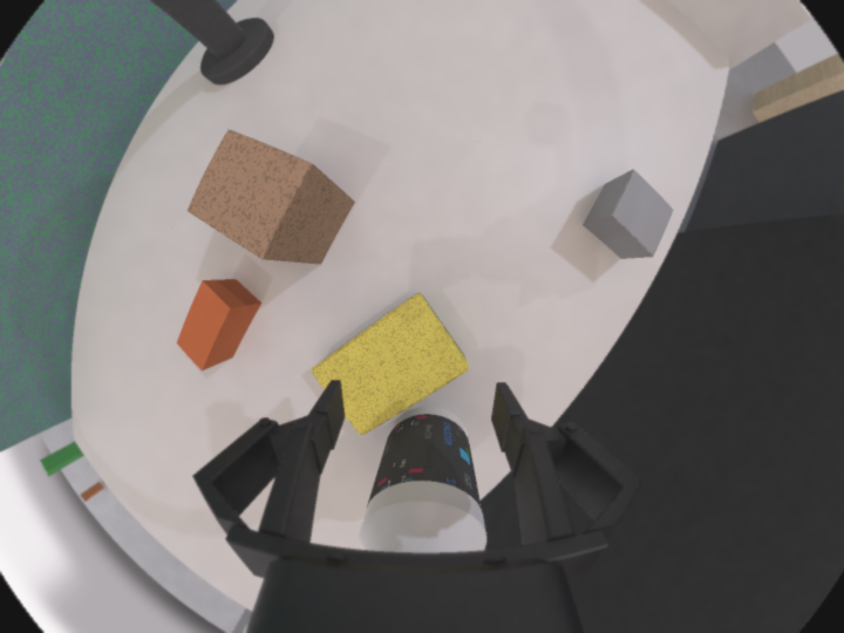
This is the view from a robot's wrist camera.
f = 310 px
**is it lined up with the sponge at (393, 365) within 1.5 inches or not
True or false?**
true

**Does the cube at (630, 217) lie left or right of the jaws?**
right

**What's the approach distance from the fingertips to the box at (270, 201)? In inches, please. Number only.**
1.4

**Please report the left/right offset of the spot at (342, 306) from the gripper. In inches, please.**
2.4 left

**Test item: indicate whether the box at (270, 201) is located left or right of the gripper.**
left

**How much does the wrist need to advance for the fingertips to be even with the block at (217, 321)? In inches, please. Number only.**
2.7

